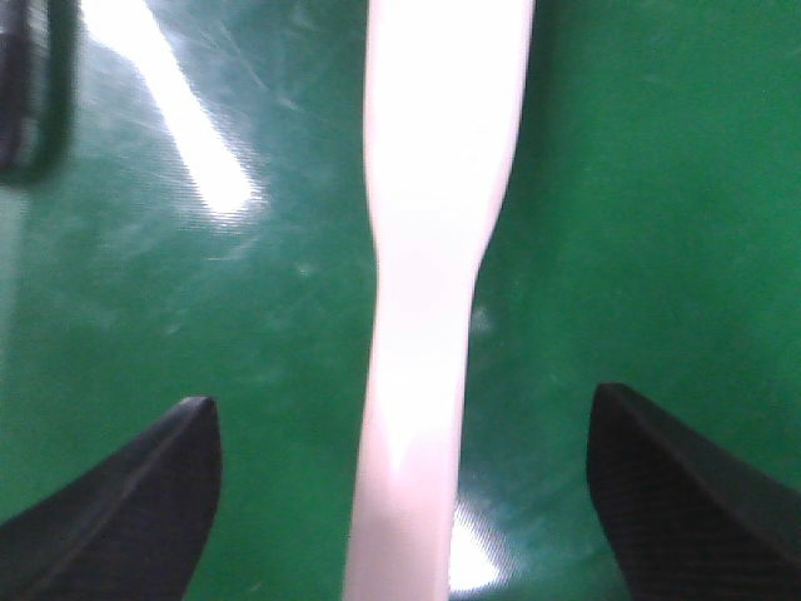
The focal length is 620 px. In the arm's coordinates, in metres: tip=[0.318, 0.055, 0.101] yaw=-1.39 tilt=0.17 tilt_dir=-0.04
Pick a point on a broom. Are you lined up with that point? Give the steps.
Broom: at (432, 187)
Spot straight below the gripper: (395, 386)
Offset right in the picture ≈ 0.008 m
Offset up in the picture ≈ 0.046 m
Picture right, in the arm's axes = (cos(yaw), sin(yaw)) = (cos(-1.39), sin(-1.39)) = (0.180, -0.984)
Picture up, in the arm's axes = (-sin(yaw), cos(yaw)) = (0.984, 0.180)
Move = offset right · picture right + offset up · picture up = 0.008 · (0.180, -0.984) + 0.046 · (0.984, 0.180) = (0.047, 0.000) m
New position = tip + move = (0.318, 0.055) + (0.047, 0.000) = (0.365, 0.055) m
Distance to move = √(0.047² + 0.000²) = 0.047 m
Lined up (within 0.02 m)? 0.047 ≥ 0.02, so no
